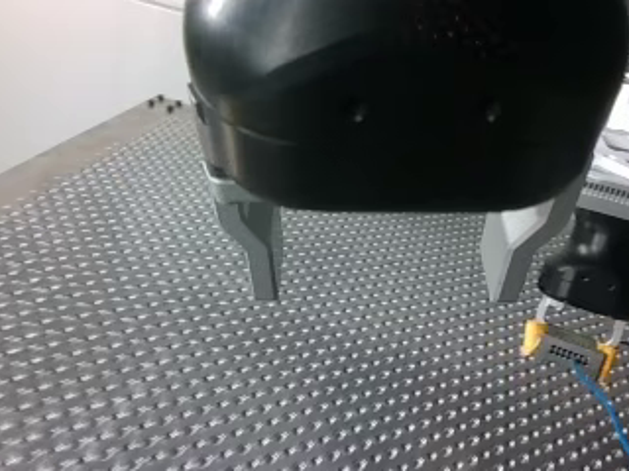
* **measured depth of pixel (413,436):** 45 cm
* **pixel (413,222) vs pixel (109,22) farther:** pixel (109,22)
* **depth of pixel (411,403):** 48 cm
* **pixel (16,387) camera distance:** 43 cm
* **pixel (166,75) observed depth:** 138 cm
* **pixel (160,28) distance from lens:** 133 cm
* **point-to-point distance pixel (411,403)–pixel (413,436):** 3 cm
